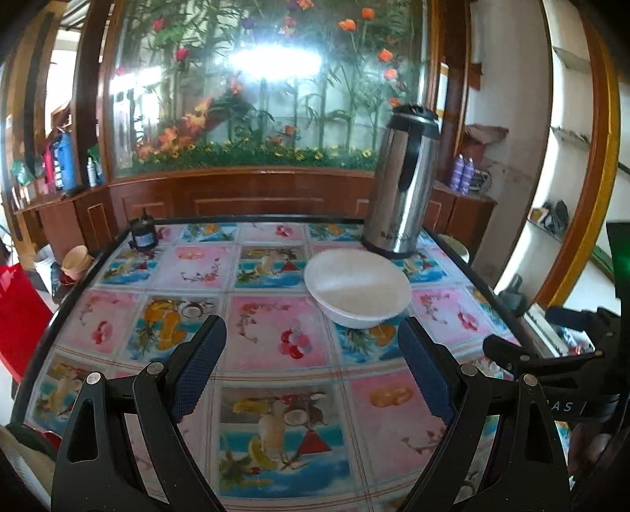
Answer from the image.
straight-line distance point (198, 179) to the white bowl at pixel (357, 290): 1.03 metres.
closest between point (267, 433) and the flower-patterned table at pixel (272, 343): Point (267, 433).
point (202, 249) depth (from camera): 0.45 metres.
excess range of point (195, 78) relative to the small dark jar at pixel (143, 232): 0.44 metres.
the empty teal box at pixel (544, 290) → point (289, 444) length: Not in frame.
